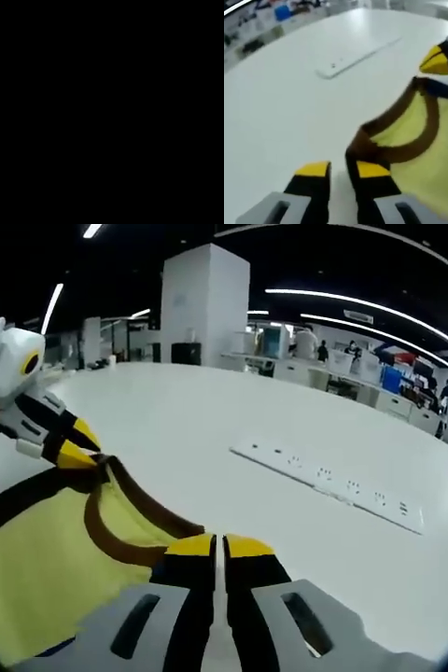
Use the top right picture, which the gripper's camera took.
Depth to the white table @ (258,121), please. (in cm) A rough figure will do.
Its depth is about 22 centimeters.
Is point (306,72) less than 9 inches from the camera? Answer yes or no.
No
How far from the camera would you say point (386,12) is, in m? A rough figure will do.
It's about 0.61 meters away.
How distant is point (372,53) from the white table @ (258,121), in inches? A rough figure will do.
Roughly 11 inches.
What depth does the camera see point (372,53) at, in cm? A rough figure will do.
Point (372,53) sits about 29 centimeters away.
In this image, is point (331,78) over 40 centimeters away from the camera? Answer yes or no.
No
